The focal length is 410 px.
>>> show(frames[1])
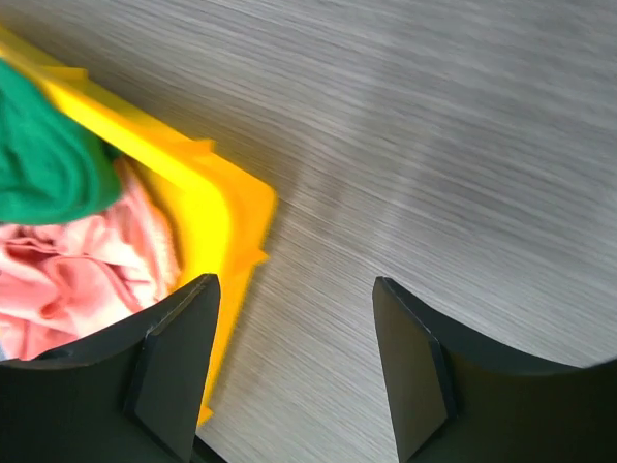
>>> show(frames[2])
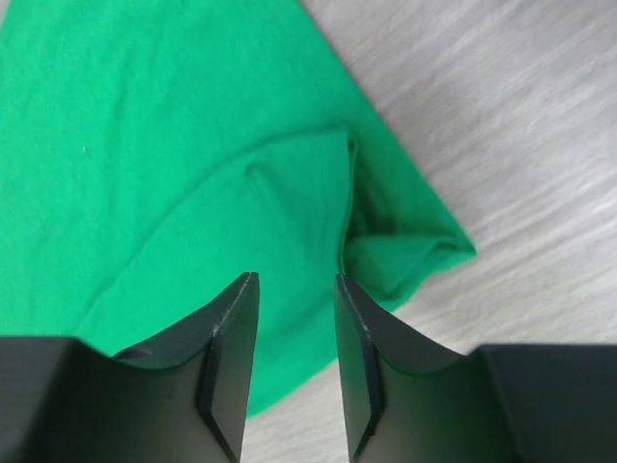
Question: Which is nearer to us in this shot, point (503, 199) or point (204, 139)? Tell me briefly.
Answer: Of point (503, 199) and point (204, 139), the lower depth value goes to point (503, 199).

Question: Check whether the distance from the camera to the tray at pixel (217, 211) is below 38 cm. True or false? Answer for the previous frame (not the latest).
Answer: true

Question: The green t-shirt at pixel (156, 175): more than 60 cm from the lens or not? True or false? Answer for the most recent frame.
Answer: false

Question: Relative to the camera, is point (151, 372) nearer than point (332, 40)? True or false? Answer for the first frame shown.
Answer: true

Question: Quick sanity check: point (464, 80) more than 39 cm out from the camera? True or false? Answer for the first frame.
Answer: false

